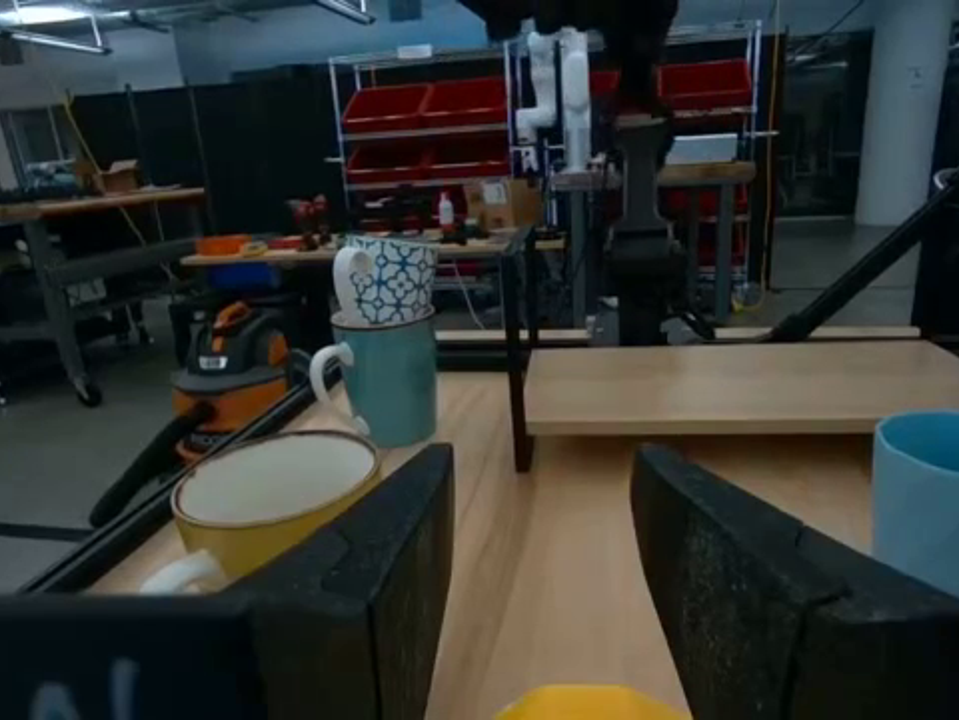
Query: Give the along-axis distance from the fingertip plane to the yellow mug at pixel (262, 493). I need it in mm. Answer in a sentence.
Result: Measured along the approach axis, the fingertips are short of the yellow mug at pixel (262, 493) by 156mm.
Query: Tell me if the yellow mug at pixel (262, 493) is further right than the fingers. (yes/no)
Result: No.
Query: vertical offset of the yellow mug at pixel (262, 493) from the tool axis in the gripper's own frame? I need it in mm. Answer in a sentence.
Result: For the arm to point straight at the yellow mug at pixel (262, 493), its up/down shift in the end effector's frame is 96mm down.
